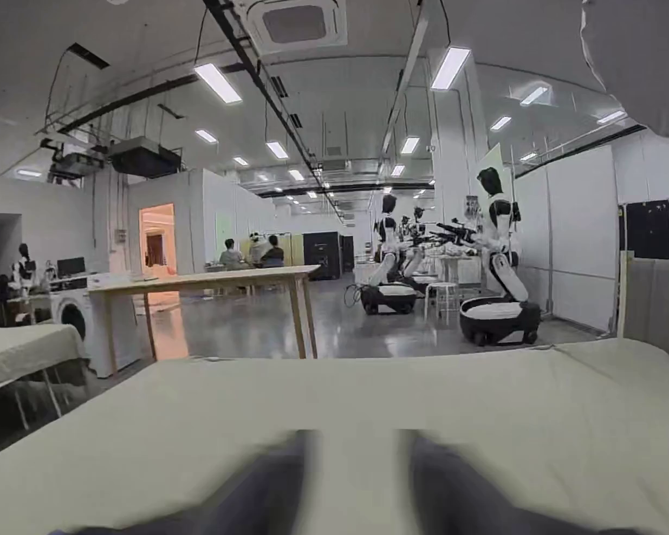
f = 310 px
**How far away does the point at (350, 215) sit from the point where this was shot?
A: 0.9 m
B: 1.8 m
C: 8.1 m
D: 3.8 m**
C

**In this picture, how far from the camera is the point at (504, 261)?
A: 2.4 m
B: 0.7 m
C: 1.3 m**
A

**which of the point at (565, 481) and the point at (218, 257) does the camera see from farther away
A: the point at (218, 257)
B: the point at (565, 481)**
A

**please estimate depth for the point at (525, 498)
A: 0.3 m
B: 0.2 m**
A

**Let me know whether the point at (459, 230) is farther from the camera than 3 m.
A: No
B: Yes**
A

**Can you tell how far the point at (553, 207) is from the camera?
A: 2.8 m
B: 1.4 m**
A

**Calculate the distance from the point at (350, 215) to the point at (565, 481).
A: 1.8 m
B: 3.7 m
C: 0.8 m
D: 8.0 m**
D

